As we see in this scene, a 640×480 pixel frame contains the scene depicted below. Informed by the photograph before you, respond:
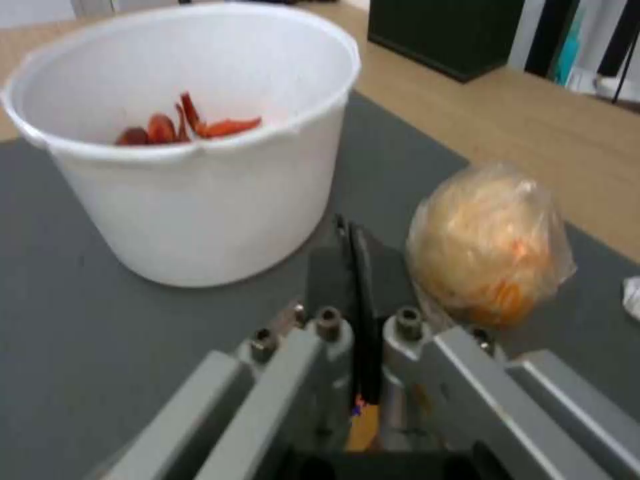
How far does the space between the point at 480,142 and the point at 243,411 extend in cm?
38.1

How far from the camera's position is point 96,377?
0.622ft

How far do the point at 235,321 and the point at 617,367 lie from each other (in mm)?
236

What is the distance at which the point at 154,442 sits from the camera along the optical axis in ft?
0.199

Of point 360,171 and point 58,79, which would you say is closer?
point 58,79

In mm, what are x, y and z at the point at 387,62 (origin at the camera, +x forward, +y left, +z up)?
(530, -111, 214)

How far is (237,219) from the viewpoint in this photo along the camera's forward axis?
19.8 cm

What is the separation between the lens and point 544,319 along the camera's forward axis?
214 millimetres

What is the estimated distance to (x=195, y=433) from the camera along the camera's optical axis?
6.4cm

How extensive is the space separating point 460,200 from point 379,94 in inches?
10.89

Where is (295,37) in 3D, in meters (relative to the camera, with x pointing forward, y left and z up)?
(0.299, 0.022, 0.138)

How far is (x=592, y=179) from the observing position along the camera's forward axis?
0.324m

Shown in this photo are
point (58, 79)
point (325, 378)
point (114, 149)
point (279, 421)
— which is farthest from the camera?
point (58, 79)

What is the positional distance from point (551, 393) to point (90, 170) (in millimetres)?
202

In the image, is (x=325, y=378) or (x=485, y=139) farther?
(x=485, y=139)

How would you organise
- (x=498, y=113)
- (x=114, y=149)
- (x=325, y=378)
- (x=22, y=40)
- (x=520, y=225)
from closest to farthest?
(x=325, y=378), (x=114, y=149), (x=520, y=225), (x=498, y=113), (x=22, y=40)

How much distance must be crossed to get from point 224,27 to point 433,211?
24.8 cm

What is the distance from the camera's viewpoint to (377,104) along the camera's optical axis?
0.418 meters

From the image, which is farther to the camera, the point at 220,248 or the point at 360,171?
the point at 360,171

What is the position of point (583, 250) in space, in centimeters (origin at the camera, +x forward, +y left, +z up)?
(25.5, -20.9, -0.8)

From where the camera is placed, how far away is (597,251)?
0.835 feet

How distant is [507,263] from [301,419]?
0.161m

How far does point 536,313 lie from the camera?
217mm
